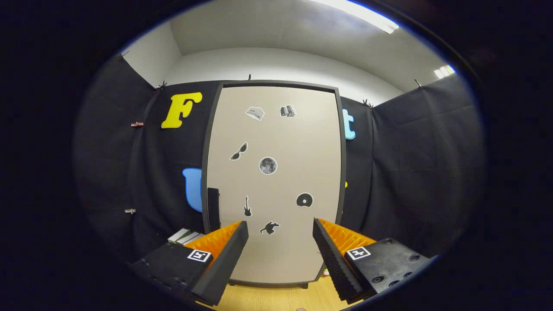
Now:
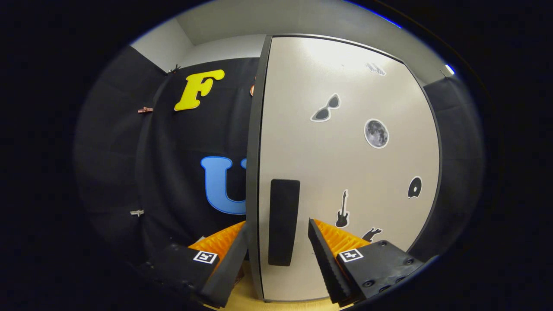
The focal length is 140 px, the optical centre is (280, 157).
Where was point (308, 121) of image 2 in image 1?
[228, 160]
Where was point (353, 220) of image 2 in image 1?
[259, 220]
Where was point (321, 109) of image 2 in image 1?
[235, 153]
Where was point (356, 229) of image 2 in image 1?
[263, 225]
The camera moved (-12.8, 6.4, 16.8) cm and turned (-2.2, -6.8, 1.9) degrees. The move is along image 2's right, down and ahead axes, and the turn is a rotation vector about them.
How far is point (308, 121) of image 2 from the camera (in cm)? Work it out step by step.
Match in image 1: (228, 160)
Lens distortion: too large to triangulate
Depth ≈ 19.3 cm
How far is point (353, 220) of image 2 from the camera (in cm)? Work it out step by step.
Match in image 1: (259, 220)
Lens distortion: too large to triangulate
Depth ≈ 18.1 cm
